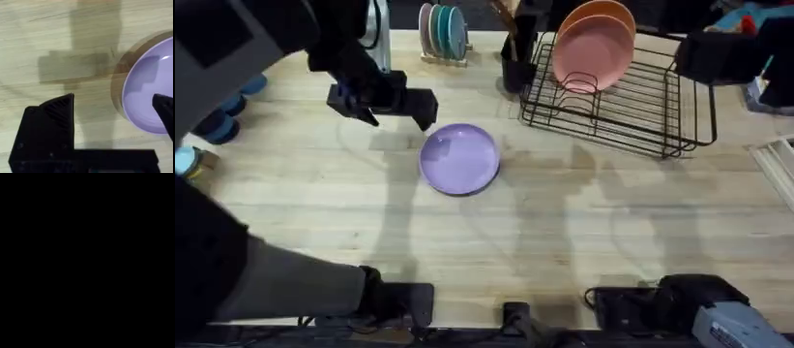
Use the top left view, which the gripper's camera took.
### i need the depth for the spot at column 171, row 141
About 369 mm.

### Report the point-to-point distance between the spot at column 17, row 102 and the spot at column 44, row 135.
It's about 187 mm.

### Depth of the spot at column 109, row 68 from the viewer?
Estimated at 284 mm.

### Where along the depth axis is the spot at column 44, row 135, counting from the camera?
122 mm or so.

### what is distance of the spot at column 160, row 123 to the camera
340 mm from the camera.

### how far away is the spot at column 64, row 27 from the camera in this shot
I'd estimate 250 mm.

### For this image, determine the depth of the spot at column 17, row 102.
Maybe 288 mm.

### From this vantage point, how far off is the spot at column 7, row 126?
It's 305 mm away.

